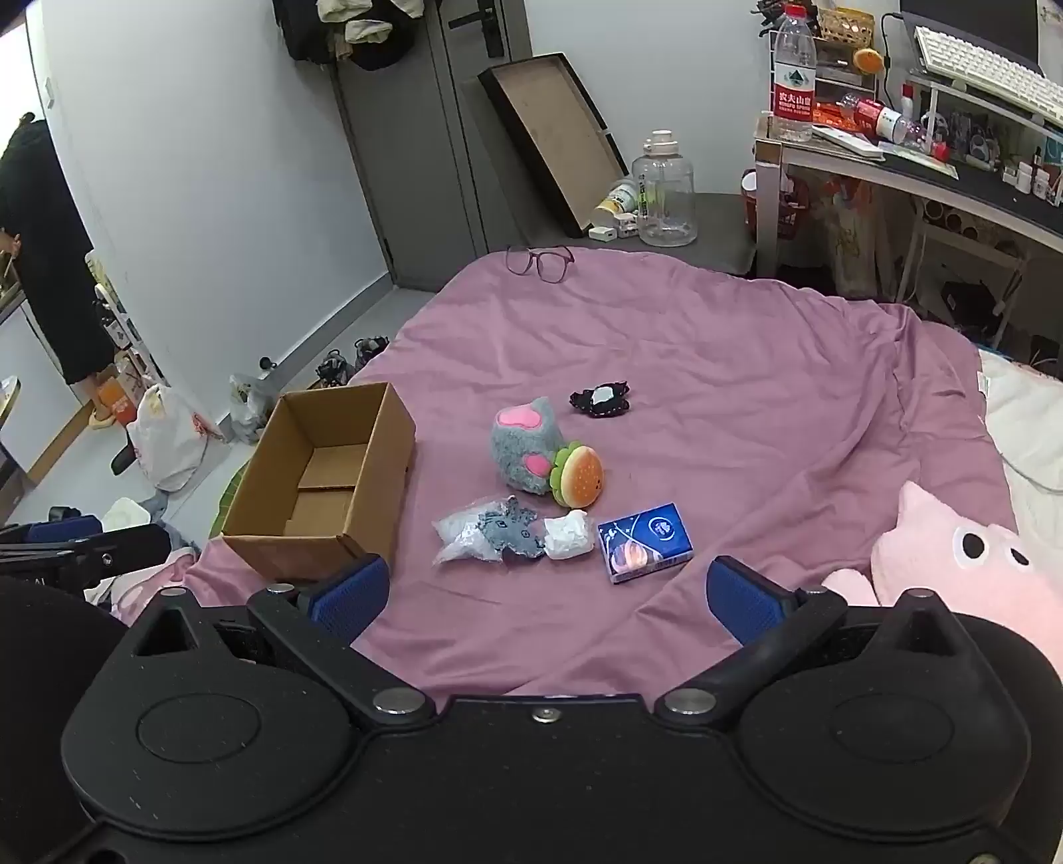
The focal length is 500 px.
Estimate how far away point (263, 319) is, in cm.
140.7
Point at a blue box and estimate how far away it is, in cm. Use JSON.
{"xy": [651, 541], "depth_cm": 40.2}
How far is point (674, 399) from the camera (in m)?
0.552
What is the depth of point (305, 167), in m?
1.338
